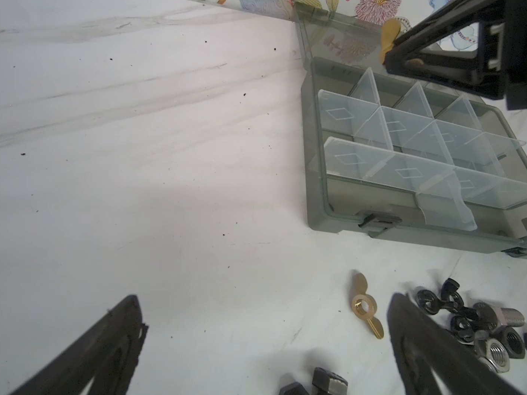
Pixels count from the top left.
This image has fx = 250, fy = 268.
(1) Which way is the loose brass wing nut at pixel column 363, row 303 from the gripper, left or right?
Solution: Right.
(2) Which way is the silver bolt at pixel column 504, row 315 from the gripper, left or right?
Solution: Right.
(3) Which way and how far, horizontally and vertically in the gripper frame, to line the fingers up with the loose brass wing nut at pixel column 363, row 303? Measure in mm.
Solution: 87 millimetres to the right / 115 millimetres down.
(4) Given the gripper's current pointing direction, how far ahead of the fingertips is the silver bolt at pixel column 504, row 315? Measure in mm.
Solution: Approx. 90 millimetres.
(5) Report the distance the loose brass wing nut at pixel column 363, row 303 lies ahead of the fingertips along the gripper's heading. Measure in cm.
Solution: Approx. 8.7 centimetres.
